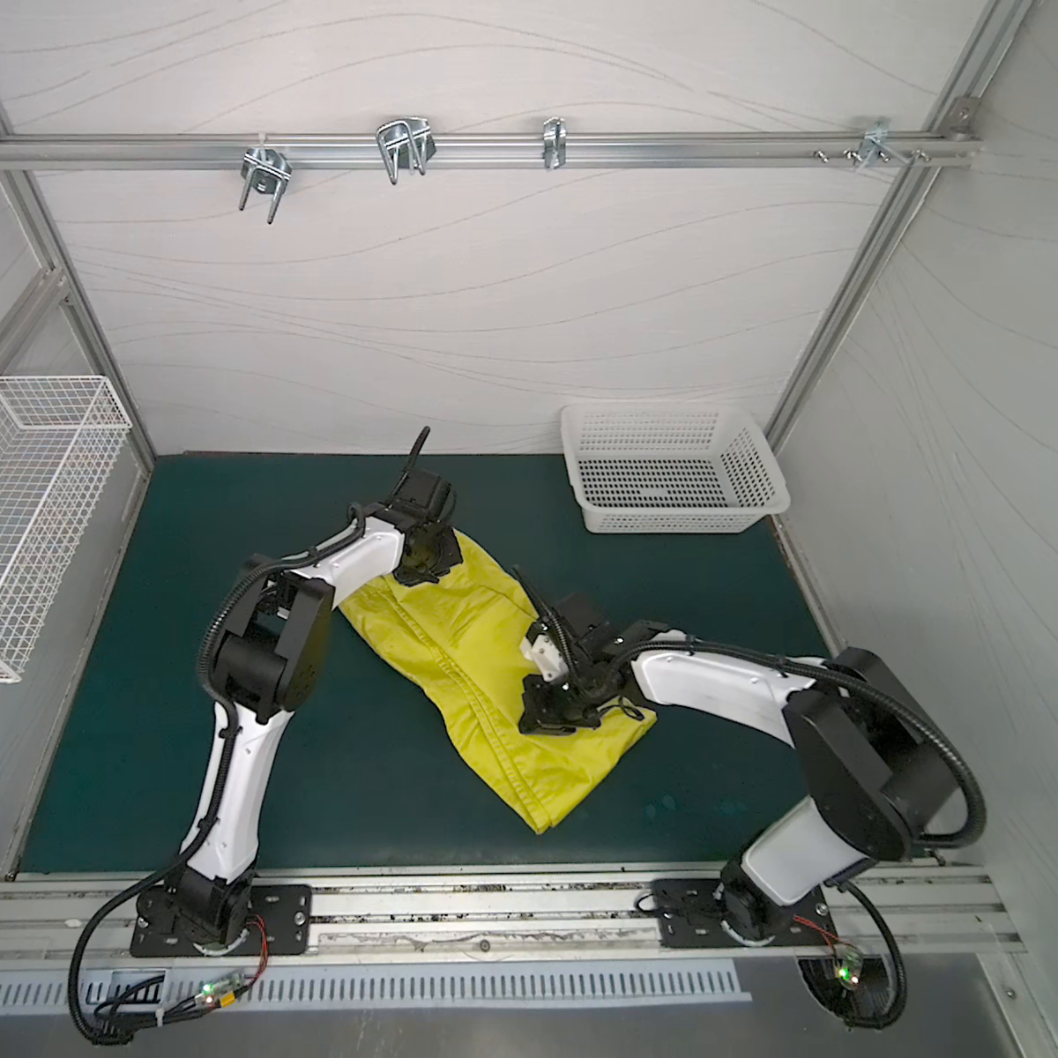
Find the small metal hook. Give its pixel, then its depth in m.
(554, 155), 0.792 m
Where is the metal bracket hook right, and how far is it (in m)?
(875, 137), 0.778 m
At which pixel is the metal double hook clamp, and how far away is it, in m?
(408, 145), 0.782 m
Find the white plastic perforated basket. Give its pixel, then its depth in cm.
(711, 469), 121.4 cm
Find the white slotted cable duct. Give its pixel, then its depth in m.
(736, 985), 0.716 m
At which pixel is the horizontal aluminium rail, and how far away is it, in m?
(887, 148), 0.756 m
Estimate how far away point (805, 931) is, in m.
0.739
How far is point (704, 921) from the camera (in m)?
0.748
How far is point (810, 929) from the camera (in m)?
0.741
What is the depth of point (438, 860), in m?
0.805
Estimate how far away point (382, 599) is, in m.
1.012
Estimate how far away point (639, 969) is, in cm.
72.2
